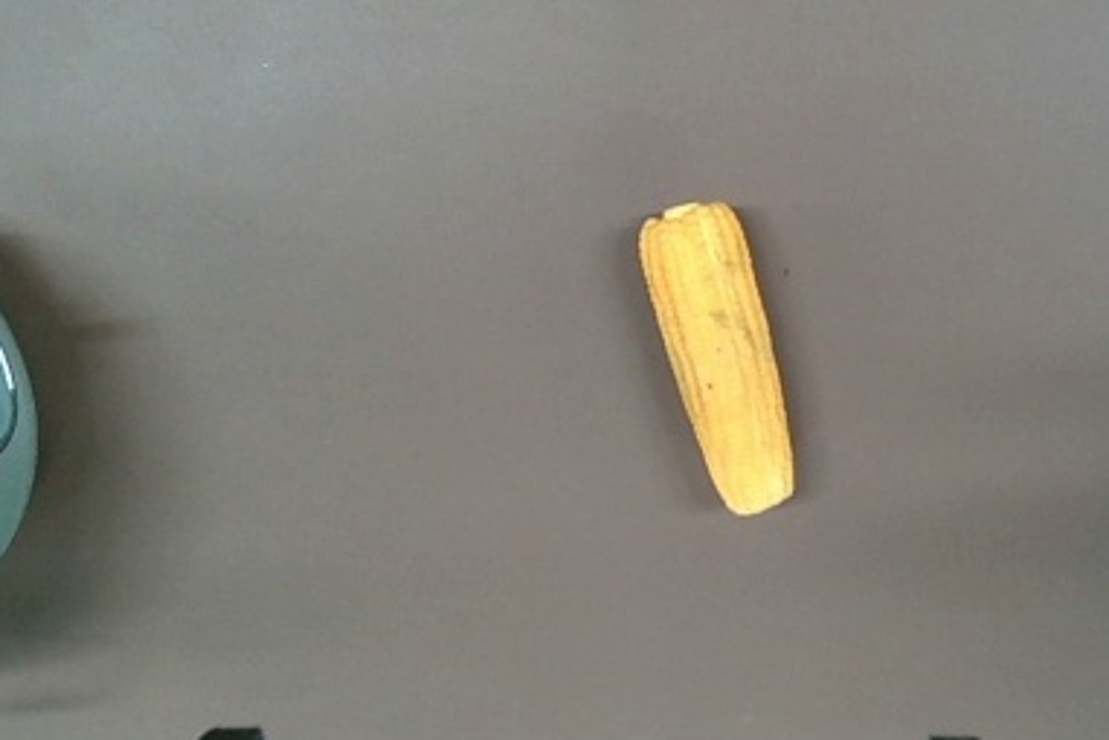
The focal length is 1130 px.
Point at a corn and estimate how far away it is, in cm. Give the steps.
Location: (695, 256)
Edge pixels: (682, 207), (760, 508)
Size in pixels = sqrt((760 - 682)^2 + (508 - 207)^2) = 311 px
True size: about 15.2 cm
Depth = focal length * true size / size in pixels = 1130 * 15.2 / 311 = 55.2 cm
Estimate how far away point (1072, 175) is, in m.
0.557
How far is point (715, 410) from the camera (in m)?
0.542
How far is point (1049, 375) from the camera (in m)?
0.577
